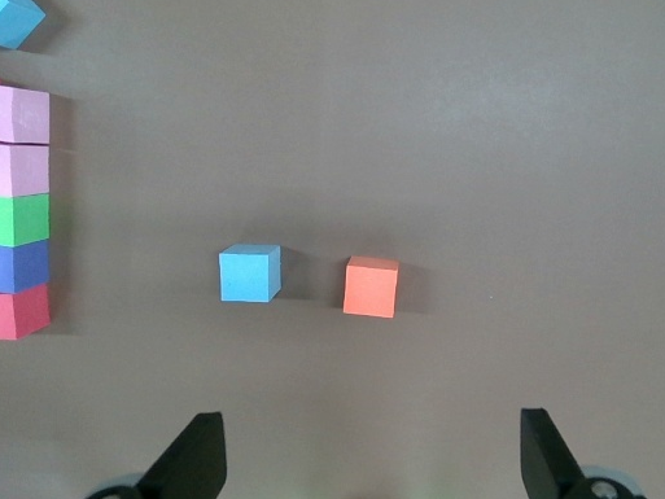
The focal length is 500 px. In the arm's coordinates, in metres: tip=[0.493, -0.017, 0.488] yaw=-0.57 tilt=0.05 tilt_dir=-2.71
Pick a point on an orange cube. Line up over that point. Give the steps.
Orange cube: pixel (370, 285)
Where the gripper would land: (404, 223)
Error right in the image ~ -0.040 m
Error up in the image ~ -0.068 m
Image right, in the arm's axes = (cos(yaw), sin(yaw)) = (cos(-0.57), sin(-0.57)) = (0.842, -0.540)
Image up, in the arm's axes = (-sin(yaw), cos(yaw)) = (0.540, 0.842)
Move = error right * image right + error up * image up = -0.040 * (0.842, -0.540) + (-0.068) * (0.540, 0.842) = (-0.070, -0.036) m
Target = tip + move = (0.493, -0.017) + (-0.070, -0.036) = (0.423, -0.053) m
Distance to move = sqrt((-0.070)**2 + (-0.036)**2) = 0.079 m
Lined up already (within 0.02 m)? 0.079 >= 0.02, so no
